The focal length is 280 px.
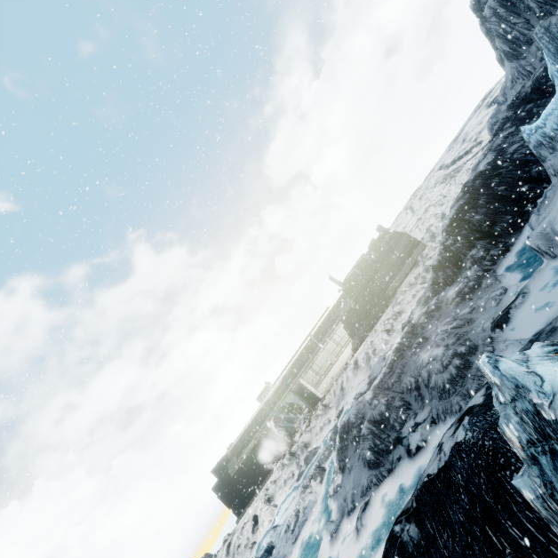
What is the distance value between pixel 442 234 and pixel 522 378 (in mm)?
17736

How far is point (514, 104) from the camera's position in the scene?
19092mm

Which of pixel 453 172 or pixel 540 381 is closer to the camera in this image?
pixel 540 381

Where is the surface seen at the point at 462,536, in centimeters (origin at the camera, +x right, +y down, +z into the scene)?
(333, 465, 510)

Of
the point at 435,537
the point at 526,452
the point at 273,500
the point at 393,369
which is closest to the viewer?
the point at 526,452

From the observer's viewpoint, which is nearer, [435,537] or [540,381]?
[540,381]

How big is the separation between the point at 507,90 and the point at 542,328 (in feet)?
101

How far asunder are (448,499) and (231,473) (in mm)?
28732

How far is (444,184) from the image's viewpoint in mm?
39986

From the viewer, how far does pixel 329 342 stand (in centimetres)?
2842

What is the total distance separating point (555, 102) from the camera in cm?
945

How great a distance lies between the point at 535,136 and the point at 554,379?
12.6 metres

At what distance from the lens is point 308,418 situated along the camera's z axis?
2689 cm

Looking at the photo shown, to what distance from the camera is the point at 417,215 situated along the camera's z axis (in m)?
42.8

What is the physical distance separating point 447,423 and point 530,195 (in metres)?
12.2

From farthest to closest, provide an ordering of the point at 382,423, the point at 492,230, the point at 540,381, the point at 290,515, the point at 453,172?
the point at 453,172 → the point at 290,515 → the point at 492,230 → the point at 382,423 → the point at 540,381

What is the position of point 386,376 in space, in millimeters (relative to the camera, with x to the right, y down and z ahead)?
(4982, 4448, 12942)

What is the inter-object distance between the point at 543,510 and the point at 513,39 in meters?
34.9

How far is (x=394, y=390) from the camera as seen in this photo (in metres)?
12.1

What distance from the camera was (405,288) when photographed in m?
25.0

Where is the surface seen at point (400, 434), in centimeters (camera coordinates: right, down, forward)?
(442, 564, 1023)

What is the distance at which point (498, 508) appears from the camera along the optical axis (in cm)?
474
